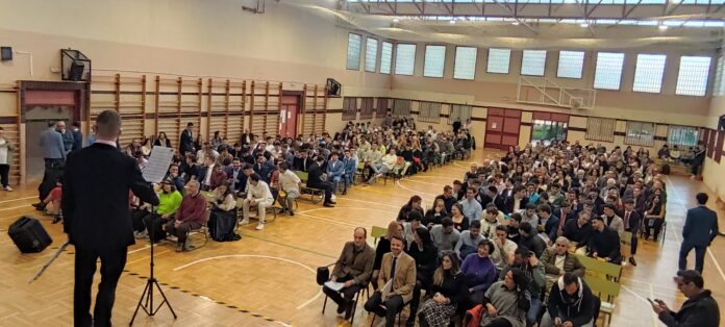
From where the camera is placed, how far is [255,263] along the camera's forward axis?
874cm

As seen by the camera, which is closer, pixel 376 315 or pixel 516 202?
pixel 376 315

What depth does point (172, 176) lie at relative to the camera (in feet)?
35.9

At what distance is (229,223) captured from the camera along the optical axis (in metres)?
9.88

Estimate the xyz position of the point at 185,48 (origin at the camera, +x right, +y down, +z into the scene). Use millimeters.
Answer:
(-5576, -3635, 16953)

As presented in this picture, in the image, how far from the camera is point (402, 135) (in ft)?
70.2

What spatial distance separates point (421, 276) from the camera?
22.8 ft

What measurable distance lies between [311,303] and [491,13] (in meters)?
17.8

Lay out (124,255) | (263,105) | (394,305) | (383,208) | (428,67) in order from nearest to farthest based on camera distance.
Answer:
(124,255), (394,305), (383,208), (263,105), (428,67)

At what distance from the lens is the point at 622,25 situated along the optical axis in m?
21.4

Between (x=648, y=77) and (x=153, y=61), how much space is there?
72.8ft

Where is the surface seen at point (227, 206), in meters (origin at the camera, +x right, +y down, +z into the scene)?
(-2.48, 0.79, 9.86)

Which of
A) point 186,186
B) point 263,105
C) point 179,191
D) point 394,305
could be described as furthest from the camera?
point 263,105

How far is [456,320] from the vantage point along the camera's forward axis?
20.9ft

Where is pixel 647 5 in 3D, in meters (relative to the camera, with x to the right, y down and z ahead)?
(10.39, -5.76, 19.58)

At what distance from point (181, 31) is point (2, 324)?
12.4 m

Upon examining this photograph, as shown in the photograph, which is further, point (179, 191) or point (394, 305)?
point (179, 191)

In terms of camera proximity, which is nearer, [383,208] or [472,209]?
[472,209]

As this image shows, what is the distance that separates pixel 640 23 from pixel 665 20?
374cm

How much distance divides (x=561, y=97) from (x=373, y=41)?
33.5 ft

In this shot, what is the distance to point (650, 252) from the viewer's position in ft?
37.7

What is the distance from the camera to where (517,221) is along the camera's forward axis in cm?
828

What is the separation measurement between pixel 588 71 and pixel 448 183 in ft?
43.7
